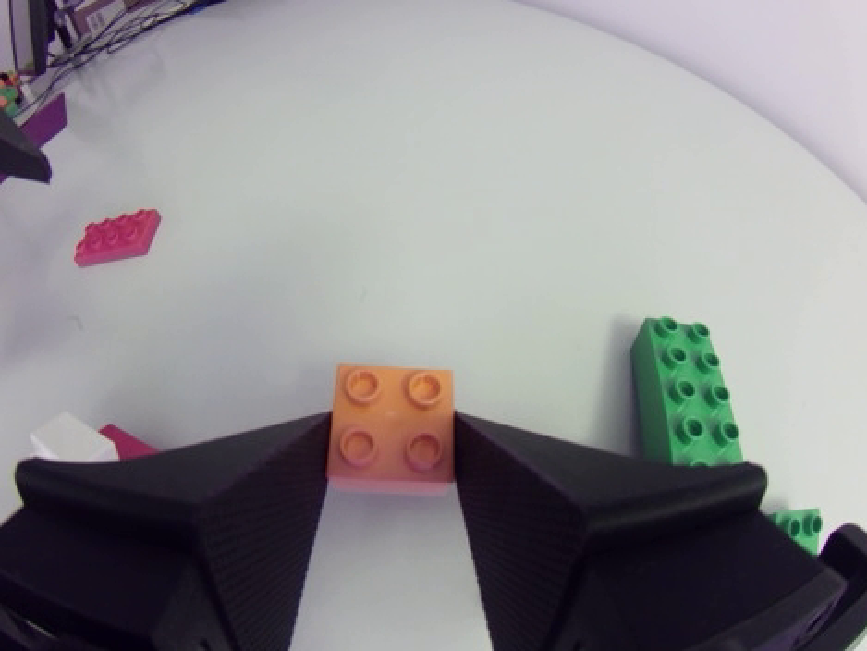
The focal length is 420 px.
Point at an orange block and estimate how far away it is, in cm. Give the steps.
Position in the image: (390, 444)
Edges: (389, 490), (396, 368)
Apparent size = √((396 - 389)² + (490 - 368)²) = 122 px
Actual size ≈ 3.0 cm
Depth = focal length × actual size / apparent size = 420 × 3.0 / 122 = 10.3 cm
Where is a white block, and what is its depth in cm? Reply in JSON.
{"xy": [67, 441], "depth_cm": 10.2}
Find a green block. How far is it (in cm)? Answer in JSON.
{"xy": [683, 396], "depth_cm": 11.5}
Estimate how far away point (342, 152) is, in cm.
24.9
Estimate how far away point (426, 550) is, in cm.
12.9
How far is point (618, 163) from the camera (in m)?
0.226
